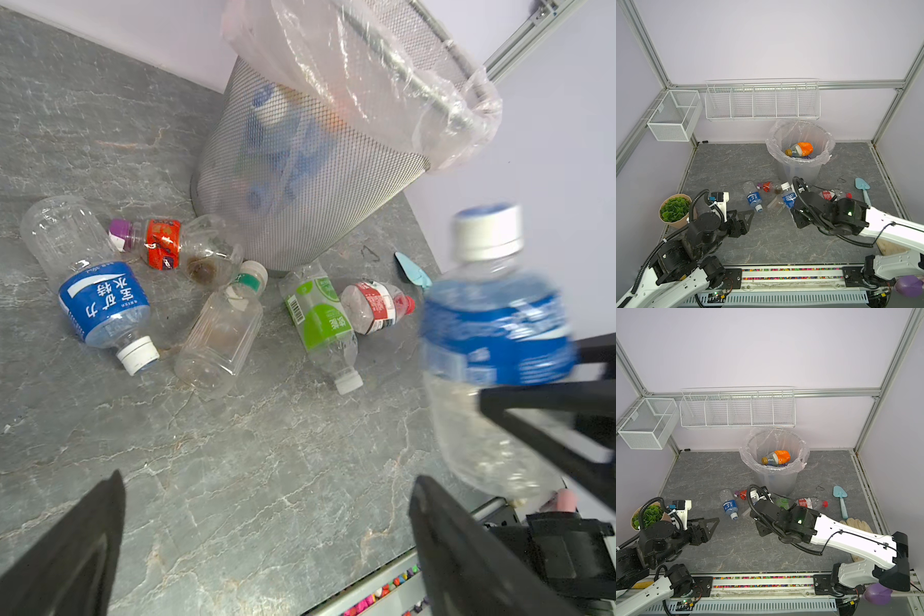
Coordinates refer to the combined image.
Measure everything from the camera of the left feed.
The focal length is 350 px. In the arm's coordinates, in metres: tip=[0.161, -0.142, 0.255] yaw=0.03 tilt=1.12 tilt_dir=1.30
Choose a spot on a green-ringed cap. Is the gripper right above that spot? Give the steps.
Green-ringed cap: at (254, 273)
Going straight down, the gripper lands at: (92, 528)
Gap right in the image: about 0.122 m
Gap up in the image: about 0.249 m
Image right, in the arm's axes = (cos(yaw), sin(yaw)) = (cos(0.03), sin(0.03)) = (1.000, 0.030)
Image up, in the arm's axes = (-sin(yaw), cos(yaw)) = (-0.030, 1.000)
Move = gap right * image right + gap up * image up = 0.122 * (1.000, 0.030) + 0.249 * (-0.030, 1.000) = (0.115, 0.253) m
Target = tip + move = (0.161, -0.142) + (0.115, 0.253) = (0.276, 0.111) m
Length of the move = sqrt(0.115^2 + 0.253^2) = 0.278 m
Lined up (within 0.02 m)? 0.278 >= 0.02, so no
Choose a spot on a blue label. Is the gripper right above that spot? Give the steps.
Blue label: at (102, 298)
Going straight down, the gripper lands at: (92, 528)
Gap right in the image: about -0.038 m (as if seen from straight overhead; perspective puts the point's pixel right of the landing spot)
Gap up in the image: about 0.154 m
Image right, in the arm's axes = (cos(yaw), sin(yaw)) = (cos(0.03), sin(0.03)) = (1.000, 0.030)
Image up, in the arm's axes = (-sin(yaw), cos(yaw)) = (-0.030, 1.000)
Move = gap right * image right + gap up * image up = -0.038 * (1.000, 0.030) + 0.154 * (-0.030, 1.000) = (-0.043, 0.153) m
Target = tip + move = (0.161, -0.142) + (-0.043, 0.153) = (0.118, 0.011) m
Length of the move = sqrt((-0.043)^2 + 0.153^2) = 0.159 m
Lined up (within 0.02 m)? 0.159 >= 0.02, so no
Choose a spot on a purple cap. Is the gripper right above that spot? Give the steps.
Purple cap: at (119, 229)
Going straight down, the gripper lands at: (92, 528)
Gap right in the image: about -0.036 m (as if seen from straight overhead; perspective puts the point's pixel right of the landing spot)
Gap up in the image: about 0.251 m
Image right, in the arm's axes = (cos(yaw), sin(yaw)) = (cos(0.03), sin(0.03)) = (1.000, 0.030)
Image up, in the arm's axes = (-sin(yaw), cos(yaw)) = (-0.030, 1.000)
Move = gap right * image right + gap up * image up = -0.036 * (1.000, 0.030) + 0.251 * (-0.030, 1.000) = (-0.044, 0.250) m
Target = tip + move = (0.161, -0.142) + (-0.044, 0.250) = (0.117, 0.108) m
Length of the move = sqrt((-0.044)^2 + 0.250^2) = 0.254 m
Lined up (within 0.02 m)? 0.254 >= 0.02, so no
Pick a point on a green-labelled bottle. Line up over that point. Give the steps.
Green-labelled bottle: at (319, 314)
Going straight down, the gripper lands at: (92, 528)
Gap right in the image: about 0.208 m
Gap up in the image: about 0.213 m
Image right, in the arm's axes = (cos(yaw), sin(yaw)) = (cos(0.03), sin(0.03)) = (1.000, 0.030)
Image up, in the arm's axes = (-sin(yaw), cos(yaw)) = (-0.030, 1.000)
Move = gap right * image right + gap up * image up = 0.208 * (1.000, 0.030) + 0.213 * (-0.030, 1.000) = (0.202, 0.219) m
Target = tip + move = (0.161, -0.142) + (0.202, 0.219) = (0.363, 0.077) m
Length of the move = sqrt(0.202^2 + 0.219^2) = 0.298 m
Lined up to begin with (within 0.02 m)? 0.298 >= 0.02, so no
